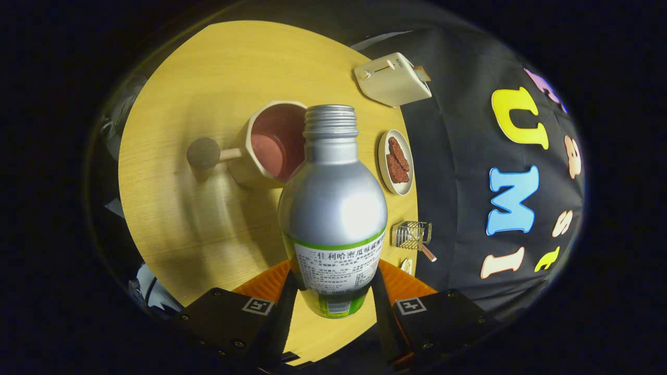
The distance of the cream cup @ <270, 142> from the round wooden table @ <208, 104> is about 13.7 centimeters.
The camera is separated from the silver metal bottle @ <332, 208> by 7.6 centimeters.
The distance from the camera to the cream cup @ <270, 142> comes out to 23.4 centimeters.
The camera is separated from the white toaster @ <391, 77> by 30.6 centimeters.
The depth at the point at <448, 142> is 58.1 centimeters.
